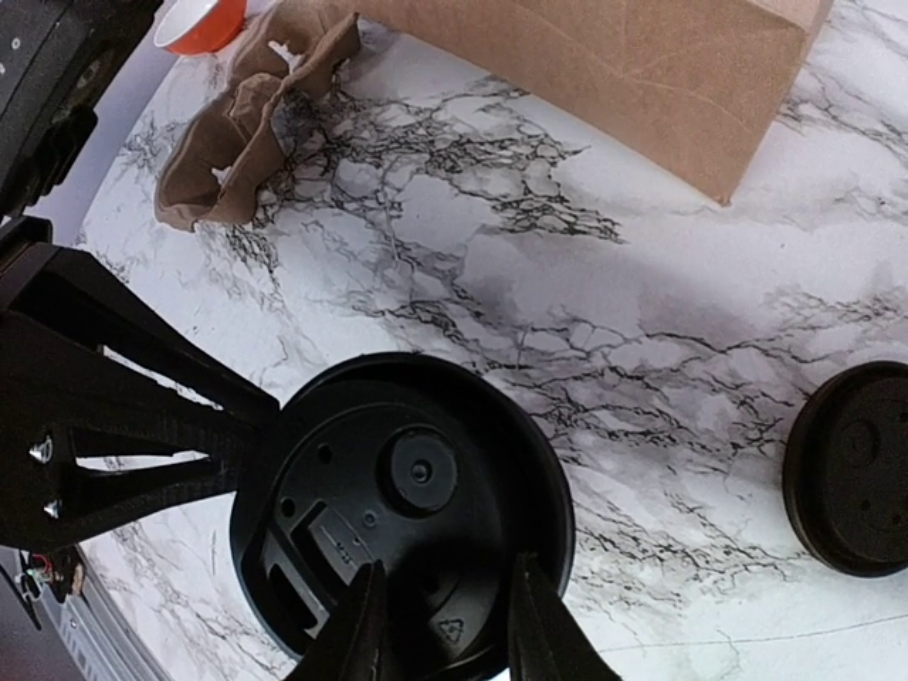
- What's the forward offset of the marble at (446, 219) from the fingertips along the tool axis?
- Estimated 19.8 centimetres.
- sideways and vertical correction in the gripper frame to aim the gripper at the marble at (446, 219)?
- It's 0.2 centimetres to the right and 3.1 centimetres up in the gripper's frame.
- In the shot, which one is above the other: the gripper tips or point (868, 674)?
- In the shot, the gripper tips are above point (868, 674).
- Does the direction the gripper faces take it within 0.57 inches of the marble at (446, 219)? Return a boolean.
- False
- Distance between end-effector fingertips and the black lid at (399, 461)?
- 2.9 centimetres away.
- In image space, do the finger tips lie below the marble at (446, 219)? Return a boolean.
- True.
